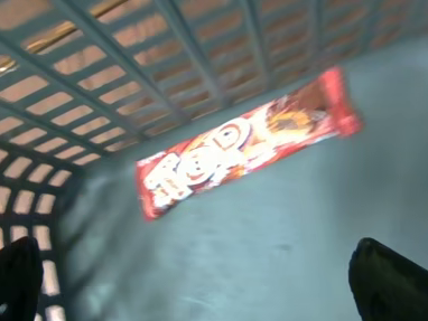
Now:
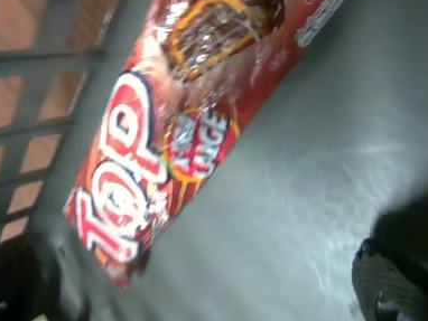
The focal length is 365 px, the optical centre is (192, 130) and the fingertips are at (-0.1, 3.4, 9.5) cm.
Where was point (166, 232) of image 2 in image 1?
[200, 195]
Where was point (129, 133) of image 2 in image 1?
[229, 140]
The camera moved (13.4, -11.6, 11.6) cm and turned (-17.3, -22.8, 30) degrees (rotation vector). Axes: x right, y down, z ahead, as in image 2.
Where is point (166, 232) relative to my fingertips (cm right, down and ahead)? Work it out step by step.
Match in image 1: (200, 195)
Lens distortion: small
With the camera's turn undone = (200, 195) rotated by (17.3, 22.8, -30) degrees = (354, 34)
Disparity in y = 34 - 232 = -198 px
Pixels from centre = 34 - 130 = -96 px
Depth = (focal length * move down - pixels from centre * move ahead) / disparity = (365 * (-11.6) - (-96) * 11.6) / (-198) = (-4234 - (-1113.6)) / (-198) = -3120.4 / (-198) = 15.8 cm
Right of the camera = (x - centre x) * depth / focal length = (166 - 192) * 15.8 / 365 = -1.1 cm
Down from the camera = (y - centre y) * depth / focal length = (232 - 130) * 15.8 / 365 = 4.4 cm
Offset = (right, down, depth) - fingertips = (-1.1, 4.4, 15.8) - (-0.1, 3.4, 9.5) = (-1.0, 1.0, 6.3) cm
Would the fingertips close on that exact spot? no
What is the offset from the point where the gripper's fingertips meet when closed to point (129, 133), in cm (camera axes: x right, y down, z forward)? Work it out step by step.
Match in image 1: (229, 140)
Lens distortion: small
With the camera's turn undone = (229, 140) rotated by (17.3, 22.8, -30) degrees = (358, -42)
Disparity in x = 358 - 129 = 229 px
Pixels from centre = 358 - 192 = 166 px
Depth = (focal length * move right - pixels from centre * move ahead) / disparity = (365 * 13.4 - 166 * 11.6) / 229 = (4891 - 1925.6) / 229 = 2965.4 / 229 = 12.9 cm
Right of the camera = (x - centre x) * depth / focal length = (129 - 192) * 12.9 / 365 = -2.2 cm
Down from the camera = (y - centre y) * depth / focal length = (133 - 130) * 12.9 / 365 = 0.1 cm
Offset = (right, down, depth) - fingertips = (-2.2, 0.1, 12.9) - (-0.1, 3.4, 9.5) = (-2.1, -3.3, 3.4) cm
Would the fingertips close on that exact spot? no
